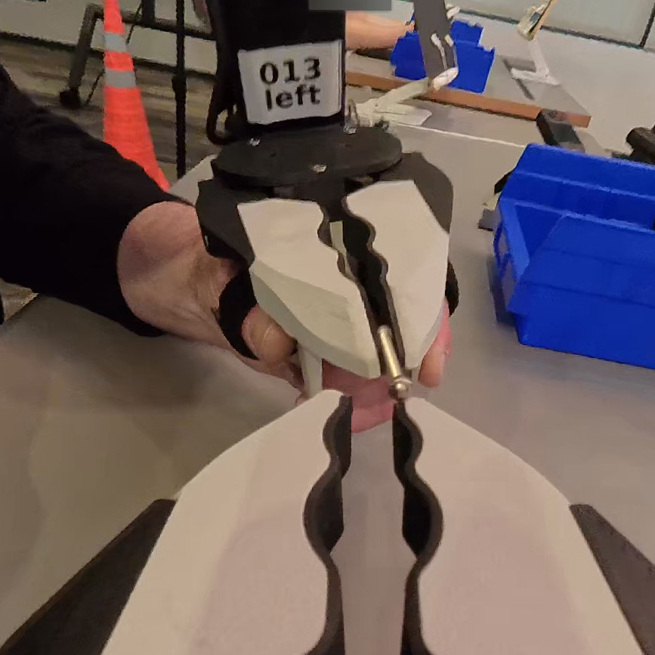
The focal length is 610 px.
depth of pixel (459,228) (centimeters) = 67.0
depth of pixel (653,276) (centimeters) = 40.3
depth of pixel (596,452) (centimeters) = 34.4
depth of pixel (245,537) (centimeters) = 8.5
